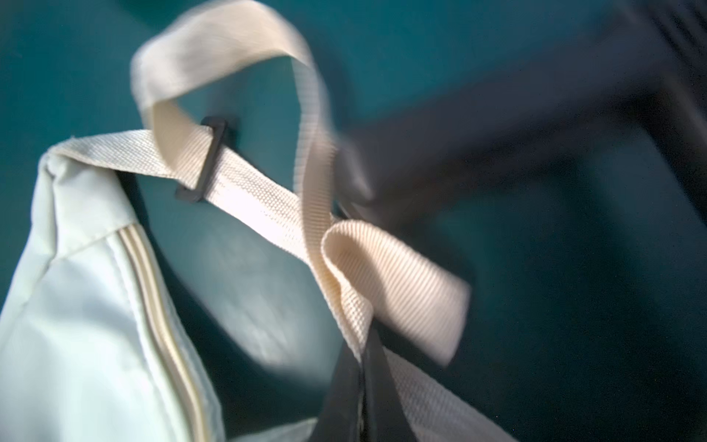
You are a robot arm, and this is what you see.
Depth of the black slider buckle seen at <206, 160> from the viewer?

Roughly 11.7 centimetres from the viewpoint.

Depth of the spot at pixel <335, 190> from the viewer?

Roughly 10.7 centimetres from the viewpoint.

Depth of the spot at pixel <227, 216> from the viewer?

Roughly 11.9 centimetres from the viewpoint.

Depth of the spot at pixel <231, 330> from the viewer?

Roughly 11.1 centimetres from the viewpoint.

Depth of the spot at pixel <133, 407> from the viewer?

Roughly 9.7 centimetres from the viewpoint.

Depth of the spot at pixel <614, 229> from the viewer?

Roughly 10.4 centimetres from the viewpoint.

